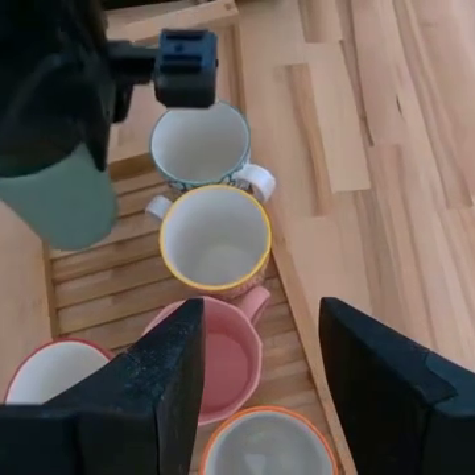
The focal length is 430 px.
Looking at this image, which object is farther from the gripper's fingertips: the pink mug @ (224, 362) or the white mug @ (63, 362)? the pink mug
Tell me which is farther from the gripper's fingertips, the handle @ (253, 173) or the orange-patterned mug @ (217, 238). the orange-patterned mug
